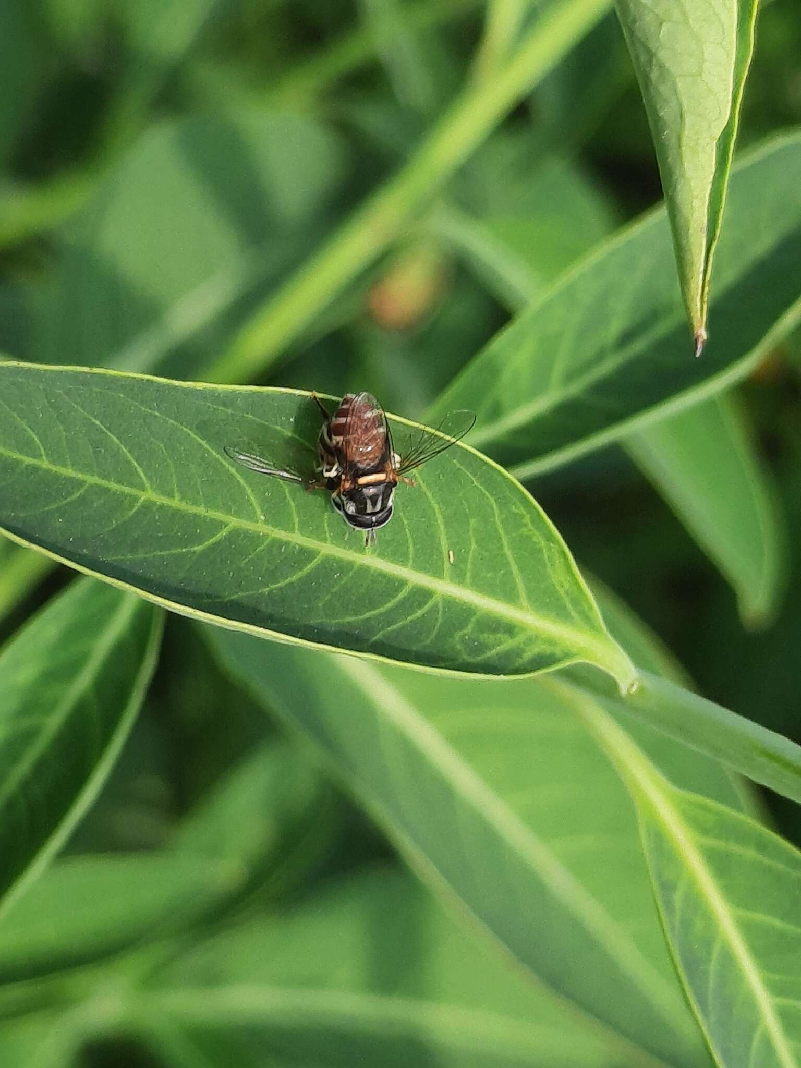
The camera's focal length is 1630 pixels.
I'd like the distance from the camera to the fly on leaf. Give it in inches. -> 3.2 inches
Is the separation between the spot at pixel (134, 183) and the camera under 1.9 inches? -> no
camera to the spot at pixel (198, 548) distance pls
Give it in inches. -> 2.5 inches
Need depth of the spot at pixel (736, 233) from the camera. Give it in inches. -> 3.1 inches
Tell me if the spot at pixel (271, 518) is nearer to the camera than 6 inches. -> yes
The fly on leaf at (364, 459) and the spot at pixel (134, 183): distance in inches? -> 1.6 inches
